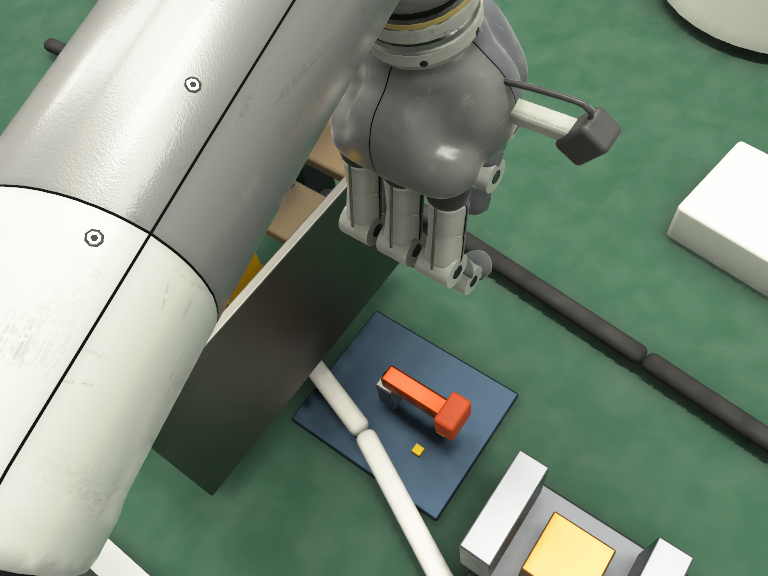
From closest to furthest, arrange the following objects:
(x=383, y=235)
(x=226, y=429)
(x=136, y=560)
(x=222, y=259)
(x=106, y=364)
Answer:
(x=106, y=364) < (x=222, y=259) < (x=383, y=235) < (x=226, y=429) < (x=136, y=560)

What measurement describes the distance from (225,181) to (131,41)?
4.1 cm

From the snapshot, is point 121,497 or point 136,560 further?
point 136,560

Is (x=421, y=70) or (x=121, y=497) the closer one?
(x=121, y=497)

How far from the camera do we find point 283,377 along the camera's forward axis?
2.190ft

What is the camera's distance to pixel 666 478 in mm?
686

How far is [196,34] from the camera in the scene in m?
0.177

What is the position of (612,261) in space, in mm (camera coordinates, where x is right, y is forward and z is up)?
(269, 817, 31)

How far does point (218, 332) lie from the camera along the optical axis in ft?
1.758

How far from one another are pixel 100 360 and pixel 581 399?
2.119 feet

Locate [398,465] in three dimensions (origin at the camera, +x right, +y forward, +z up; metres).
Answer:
(0.015, 0.712, -0.182)

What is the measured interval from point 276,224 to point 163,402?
47.4cm

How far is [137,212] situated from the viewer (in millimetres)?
166

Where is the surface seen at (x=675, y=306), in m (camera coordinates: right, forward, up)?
(0.327, 0.779, -0.021)

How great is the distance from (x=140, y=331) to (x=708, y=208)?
2.427ft

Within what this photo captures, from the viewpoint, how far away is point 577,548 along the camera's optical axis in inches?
23.80

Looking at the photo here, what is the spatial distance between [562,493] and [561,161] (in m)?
0.427

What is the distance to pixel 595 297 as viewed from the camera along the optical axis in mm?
795

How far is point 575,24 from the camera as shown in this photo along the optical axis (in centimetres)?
102.7

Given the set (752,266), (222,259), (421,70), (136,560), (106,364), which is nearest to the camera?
(106,364)

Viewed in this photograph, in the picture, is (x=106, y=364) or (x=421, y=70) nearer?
(x=106, y=364)

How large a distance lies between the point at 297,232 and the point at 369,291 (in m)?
0.183

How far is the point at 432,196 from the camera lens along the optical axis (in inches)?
14.39
